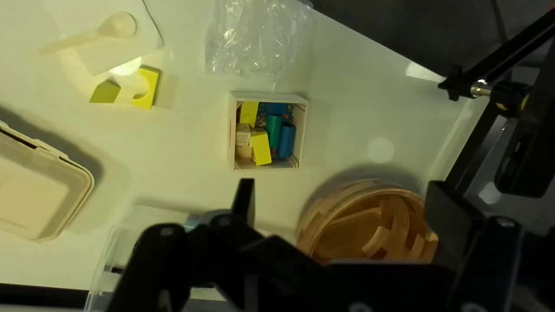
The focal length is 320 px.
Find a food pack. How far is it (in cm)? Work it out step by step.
Location: (35, 191)
Edge pixels: (8, 231), (51, 146)
Size in pixels = √((51 - 8)² + (231 - 146)²) = 95 px
Real size ≈ 14.2 cm
Depth = focal length · real size / size in pixels = 320 · 14.2 / 95 = 47.8 cm
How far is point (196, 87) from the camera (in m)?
0.559
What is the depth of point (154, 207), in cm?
61.5
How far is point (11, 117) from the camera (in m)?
0.493
